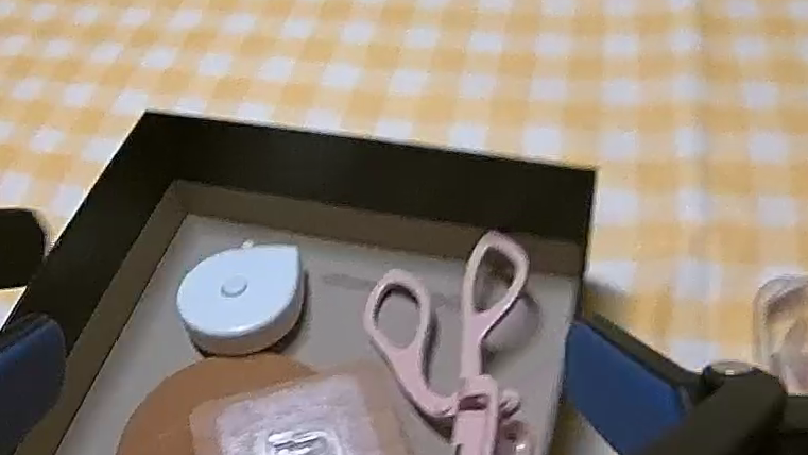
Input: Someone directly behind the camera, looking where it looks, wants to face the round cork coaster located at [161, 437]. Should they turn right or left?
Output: left
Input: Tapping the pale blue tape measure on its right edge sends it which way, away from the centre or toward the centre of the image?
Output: away from the centre
